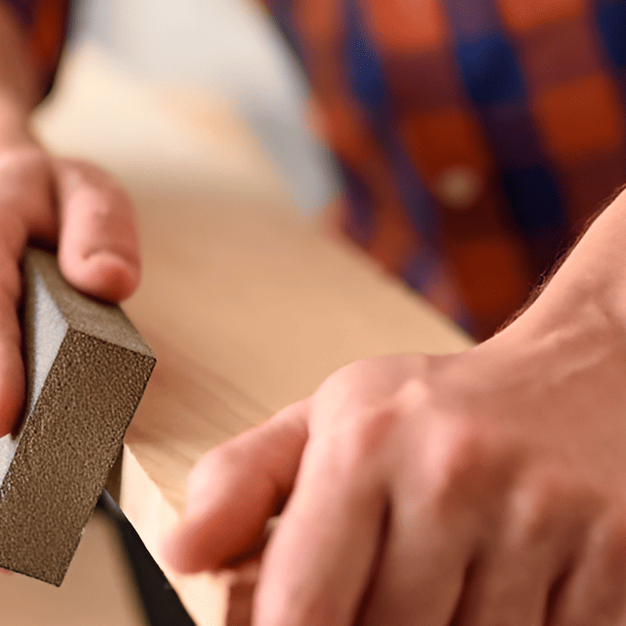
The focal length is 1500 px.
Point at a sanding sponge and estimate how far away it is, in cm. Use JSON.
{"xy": [59, 427], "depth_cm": 40.3}
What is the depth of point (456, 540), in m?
0.344
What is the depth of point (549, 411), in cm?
35.9
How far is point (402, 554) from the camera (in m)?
0.344
